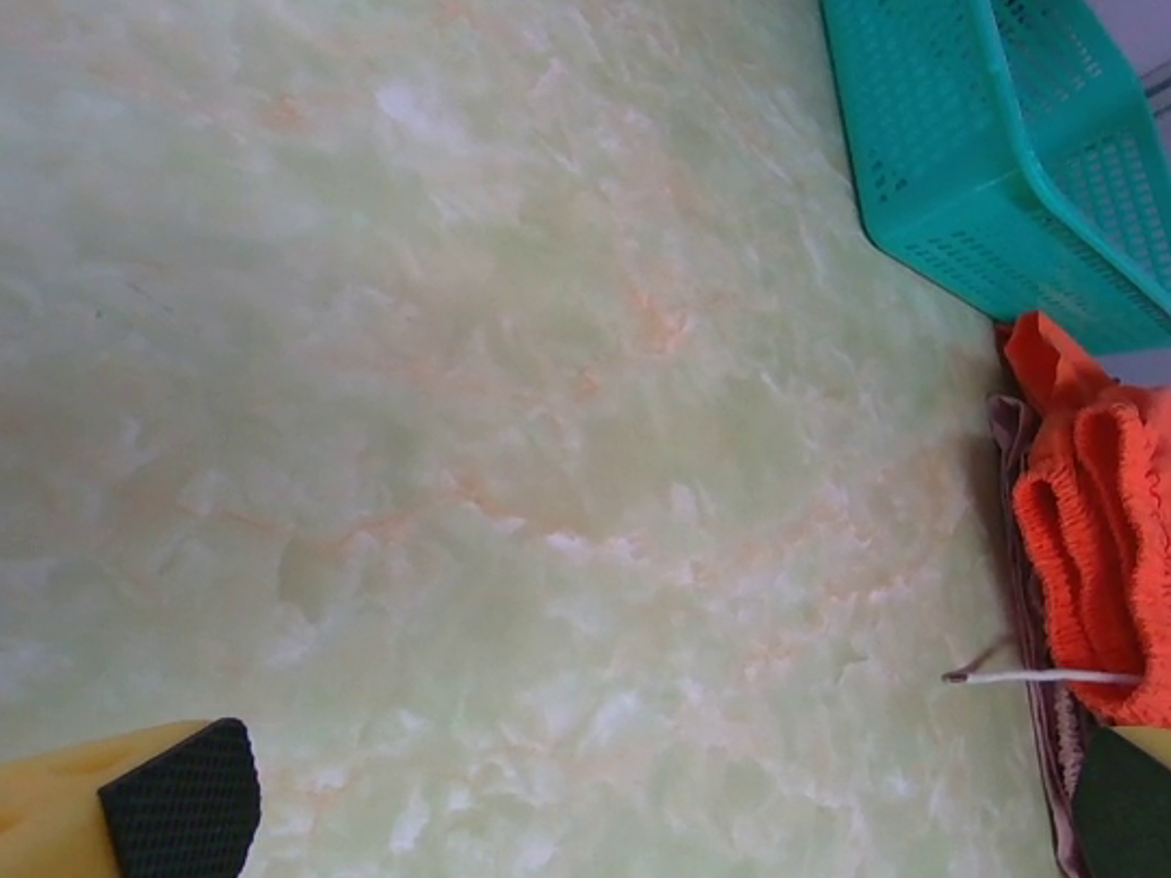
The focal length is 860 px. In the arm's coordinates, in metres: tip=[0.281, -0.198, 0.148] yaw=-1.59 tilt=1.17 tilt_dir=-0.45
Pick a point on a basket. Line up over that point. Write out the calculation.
Basket: pixel (1000, 124)
Where the gripper would land: (226, 787)
Offset right in the image ≈ 0.243 m
Offset up in the image ≈ 0.305 m
Image right, in the arm's axes = (cos(yaw), sin(yaw)) = (cos(-1.59), sin(-1.59)) = (-0.019, -1.000)
Image up, in the arm's axes = (-sin(yaw), cos(yaw)) = (1.000, -0.019)
Move = offset right × image right + offset up × image up = 0.243 × (-0.019, -1.000) + 0.305 × (1.000, -0.019) = (0.300, -0.249) m
Goal = tip + move = (0.281, -0.198) + (0.300, -0.249) = (0.581, -0.447) m
Distance to move = √(0.300² + (-0.249)²) = 0.390 m
Lined up already (within 0.02 m)? 0.390 ≥ 0.02, so no
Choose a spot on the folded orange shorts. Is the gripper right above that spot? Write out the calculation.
Folded orange shorts: pixel (1141, 558)
Where the gripper would land: (226, 787)
Offset right in the image ≈ 0.385 m
Offset up in the image ≈ 0.132 m
Image right, in the arm's axes = (cos(yaw), sin(yaw)) = (cos(-1.59), sin(-1.59)) = (-0.019, -1.000)
Image up, in the arm's axes = (-sin(yaw), cos(yaw)) = (1.000, -0.019)
Move = offset right × image right + offset up × image up = 0.385 × (-0.019, -1.000) + 0.132 × (1.000, -0.019) = (0.125, -0.388) m
Goal = tip + move = (0.281, -0.198) + (0.125, -0.388) = (0.406, -0.586) m
Distance to move = √(0.125² + (-0.388)²) = 0.408 m
Lined up (within 0.02 m)? 0.408 ≥ 0.02, so no
